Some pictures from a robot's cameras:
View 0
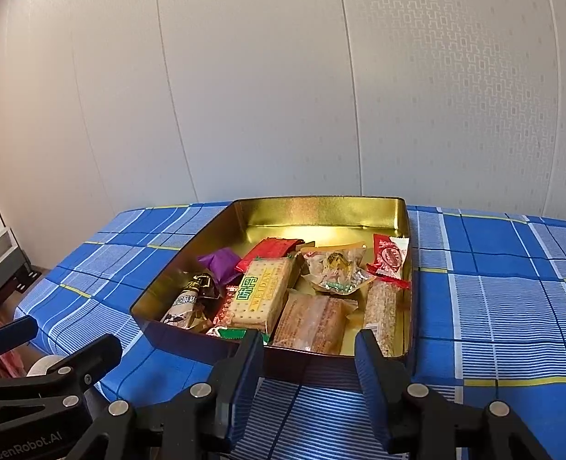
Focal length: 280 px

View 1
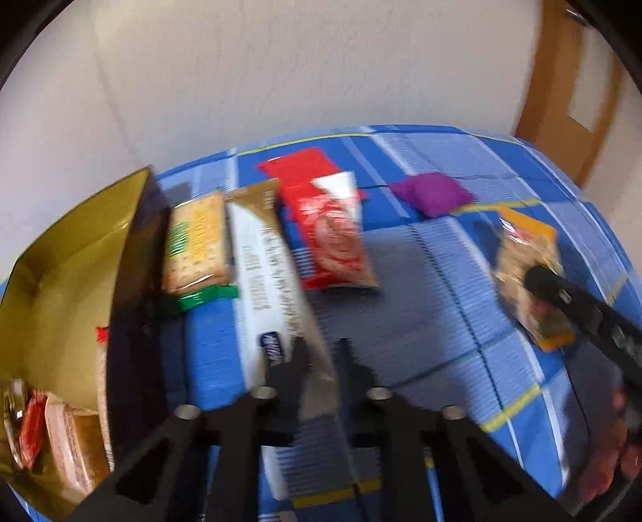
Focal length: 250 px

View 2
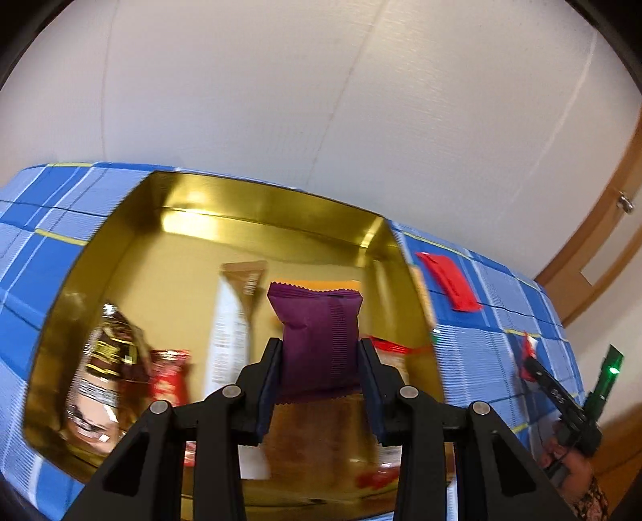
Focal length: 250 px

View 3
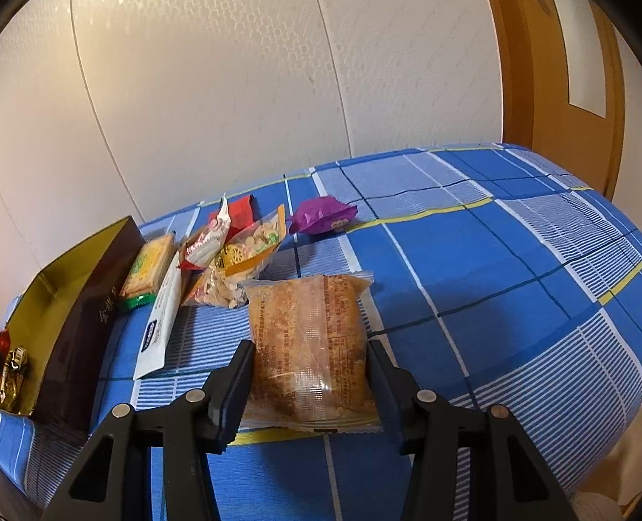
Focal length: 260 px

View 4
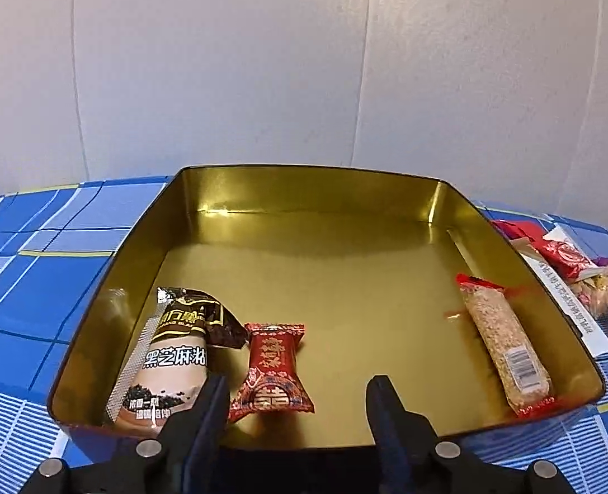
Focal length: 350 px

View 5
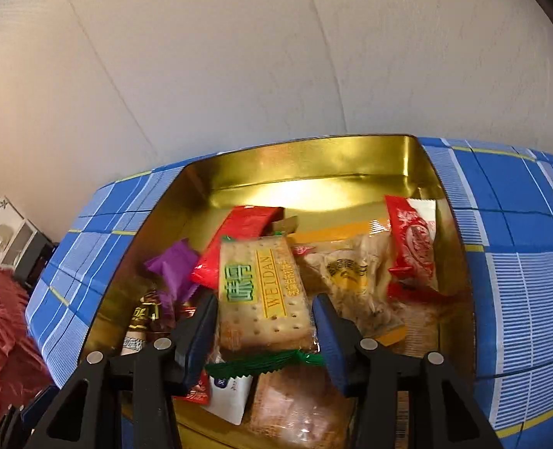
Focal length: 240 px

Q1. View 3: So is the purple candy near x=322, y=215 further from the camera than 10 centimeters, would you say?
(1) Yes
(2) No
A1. 1

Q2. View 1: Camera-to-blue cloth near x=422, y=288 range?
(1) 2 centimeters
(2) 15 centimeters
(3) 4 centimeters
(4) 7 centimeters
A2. 2

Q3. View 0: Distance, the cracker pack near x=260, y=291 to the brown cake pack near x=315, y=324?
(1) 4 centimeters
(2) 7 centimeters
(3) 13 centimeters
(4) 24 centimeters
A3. 2

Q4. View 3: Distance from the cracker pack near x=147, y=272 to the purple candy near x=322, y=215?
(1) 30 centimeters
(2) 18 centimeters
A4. 2

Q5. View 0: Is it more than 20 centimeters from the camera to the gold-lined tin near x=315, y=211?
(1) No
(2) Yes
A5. 2

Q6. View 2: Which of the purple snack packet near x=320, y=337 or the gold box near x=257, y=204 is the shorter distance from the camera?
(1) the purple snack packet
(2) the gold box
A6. 1

